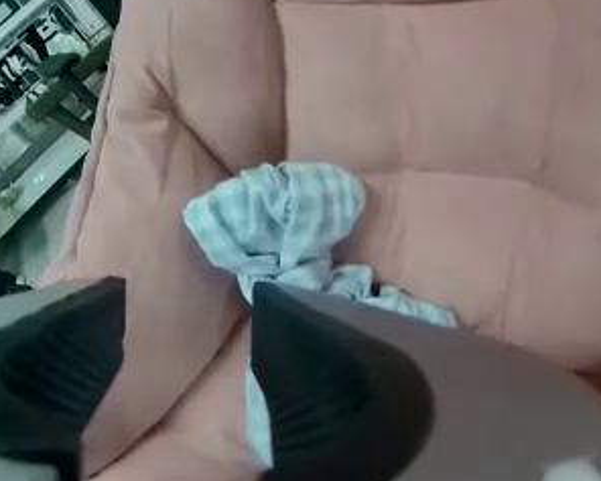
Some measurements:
<question>Farther one, point (336, 130) or point (43, 130)?</question>
<answer>point (43, 130)</answer>
<question>which of point (1, 222) and point (321, 59) does the camera see from farther away</question>
<answer>point (1, 222)</answer>
<question>From the camera's point of view, how much farther is point (3, 191) than point (145, 313) in meters? Round it.</question>
<answer>approx. 1.31m</answer>
